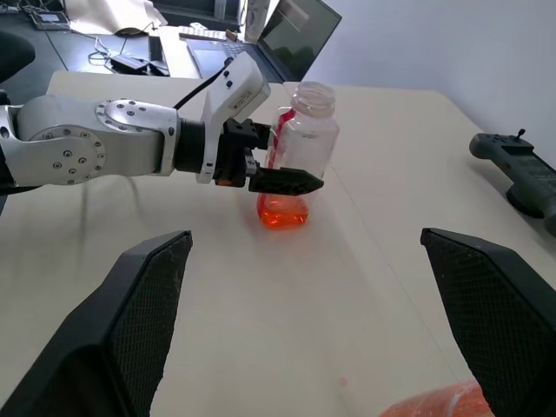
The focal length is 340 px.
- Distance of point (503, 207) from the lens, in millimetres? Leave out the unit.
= 511
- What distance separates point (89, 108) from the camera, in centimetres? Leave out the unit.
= 28.2
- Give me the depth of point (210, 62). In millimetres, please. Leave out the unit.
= 1029
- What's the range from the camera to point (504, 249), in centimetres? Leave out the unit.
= 7.6
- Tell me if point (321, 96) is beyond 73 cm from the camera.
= no
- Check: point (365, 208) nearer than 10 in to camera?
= no
